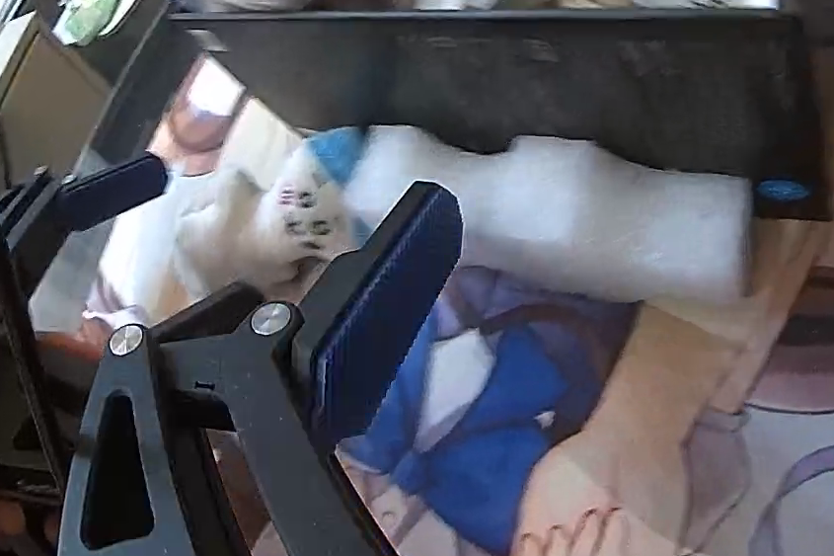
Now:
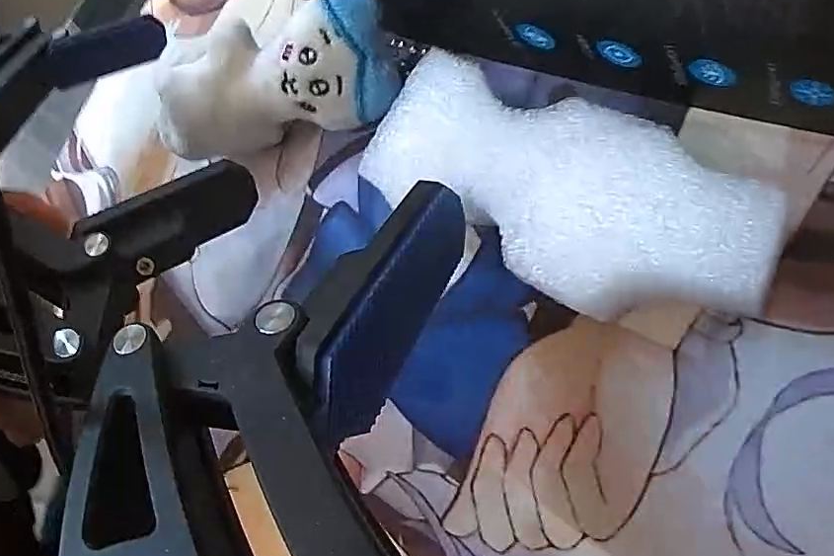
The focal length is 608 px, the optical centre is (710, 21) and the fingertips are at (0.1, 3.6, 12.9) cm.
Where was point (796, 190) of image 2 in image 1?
[782, 280]
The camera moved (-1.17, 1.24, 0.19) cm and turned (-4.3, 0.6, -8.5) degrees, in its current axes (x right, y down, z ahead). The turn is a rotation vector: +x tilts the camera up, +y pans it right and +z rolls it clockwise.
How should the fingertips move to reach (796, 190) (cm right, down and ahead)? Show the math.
In image 1: (782, 280)
Lens distortion: large, but it has little effect on this depth
With the camera's turn undone = (782, 280) rotated by (4.3, -0.6, 8.5) degrees = (739, 235)
Shift in x = 739 - 796 = -57 px
Pixels from centre = 739 - 710 = 29 px
Depth = (focal length * move right - pixels from centre * move ahead) / shift = (608 * (-1.17) - 29 * 0.19) / (-57) = (-711.36 - 5.51) / (-57) = -716.87 / (-57) = 12.6 cm
Right of the camera ~ 1.9 cm
Down from the camera ~ 3.6 cm
Offset = (right, down, depth) - fingertips = (1.9, 3.6, 12.6) - (0.1, 3.6, 12.9) = (1.8, 0.0, -0.3) cm
Between the fingers? yes
